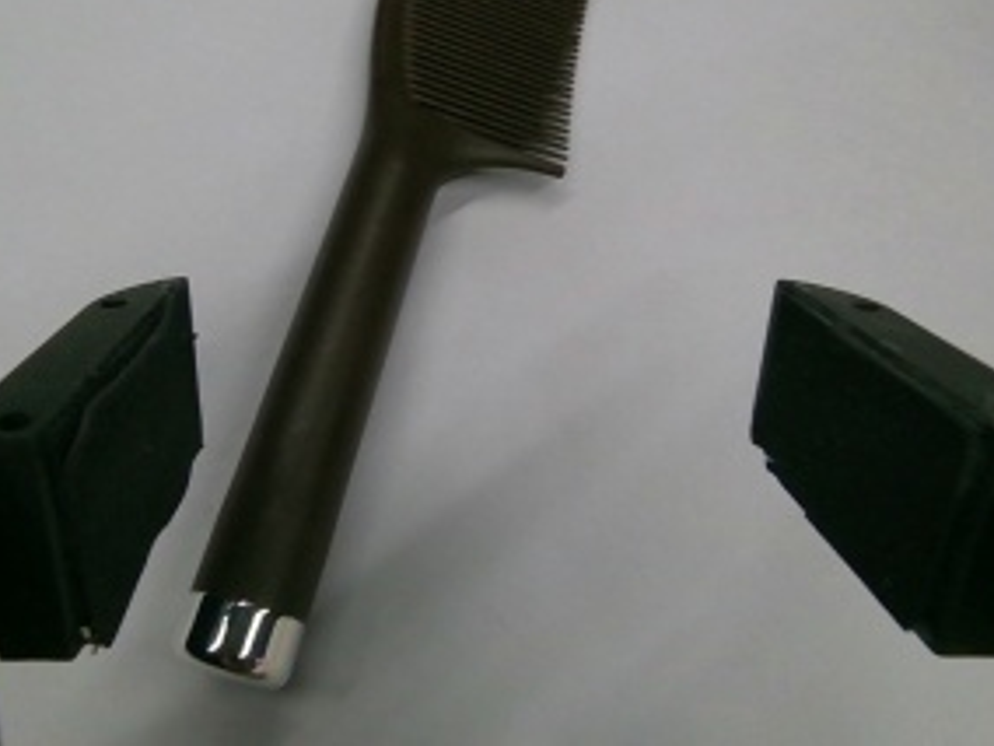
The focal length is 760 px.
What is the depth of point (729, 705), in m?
0.137
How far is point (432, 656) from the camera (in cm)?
13.3
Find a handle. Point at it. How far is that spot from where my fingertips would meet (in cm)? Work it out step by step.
Where the fingertips would meet: at (498, 339), depth: about 11.2 cm
Handle: at (257, 579), depth: about 11.5 cm
Ahead = object depth - fingertip depth = 11.5 - 11.2 = 0.3 cm
Right of the fingertips: about -3.6 cm
Down from the fingertips: about 3.7 cm
Straight-line distance = sqrt(ahead^2 + right^2 + down^2) = sqrt(0.3^2 + (-3.6)^2 + 3.7^2) = 5.2 cm
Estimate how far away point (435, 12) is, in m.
0.183
